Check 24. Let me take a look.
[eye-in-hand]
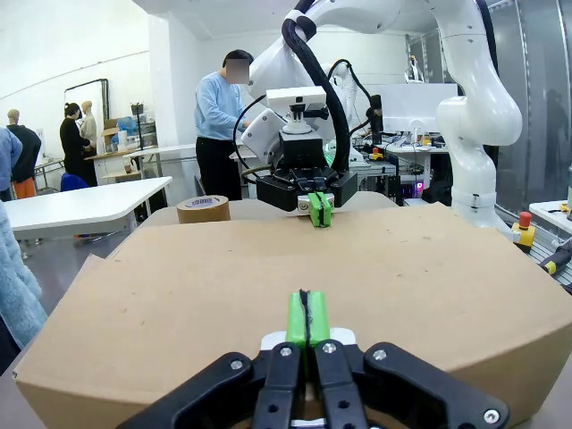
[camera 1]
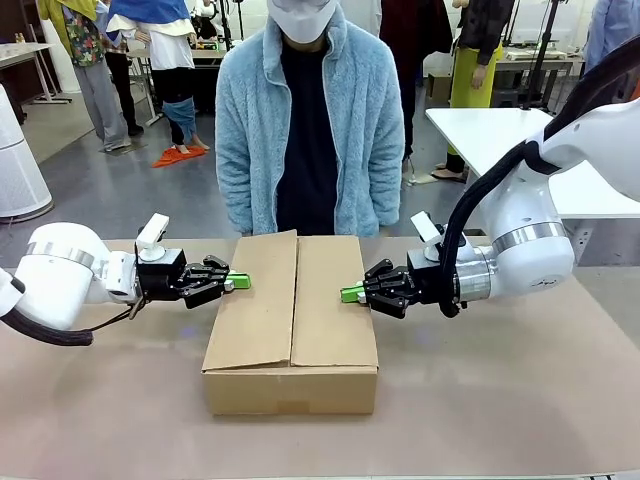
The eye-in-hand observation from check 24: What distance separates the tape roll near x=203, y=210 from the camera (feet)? about 2.0 ft
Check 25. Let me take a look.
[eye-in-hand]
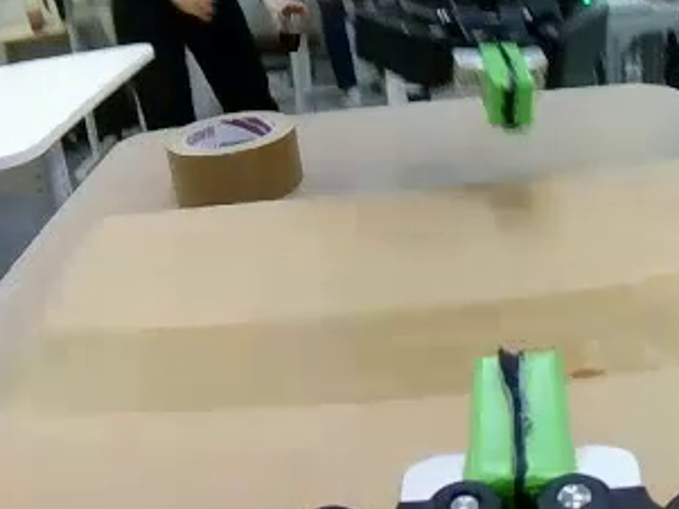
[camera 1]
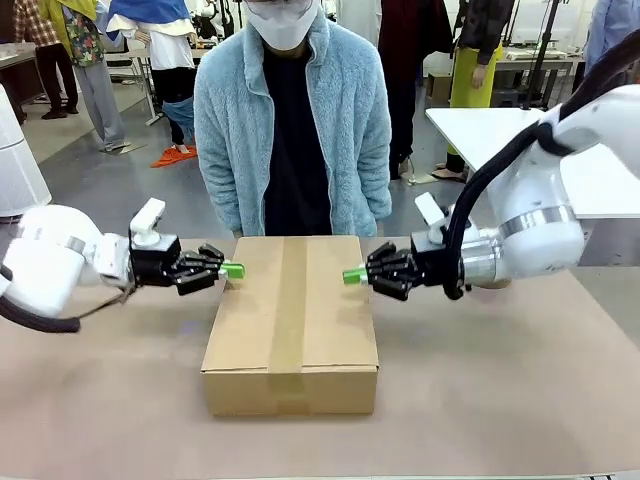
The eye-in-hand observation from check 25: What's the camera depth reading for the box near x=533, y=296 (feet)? about 0.9 ft
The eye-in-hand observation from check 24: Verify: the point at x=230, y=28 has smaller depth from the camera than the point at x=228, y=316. no
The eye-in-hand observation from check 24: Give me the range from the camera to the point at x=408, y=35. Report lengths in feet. about 14.6 ft
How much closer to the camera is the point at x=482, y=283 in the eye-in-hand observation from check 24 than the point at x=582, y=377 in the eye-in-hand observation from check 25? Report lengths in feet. 0.2 ft
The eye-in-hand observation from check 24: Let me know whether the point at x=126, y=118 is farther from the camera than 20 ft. no
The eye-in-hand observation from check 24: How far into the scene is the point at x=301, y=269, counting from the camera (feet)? about 0.8 ft
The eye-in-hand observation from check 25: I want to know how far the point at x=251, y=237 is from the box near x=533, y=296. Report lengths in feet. about 0.4 ft
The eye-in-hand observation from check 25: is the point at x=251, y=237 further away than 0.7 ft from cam yes
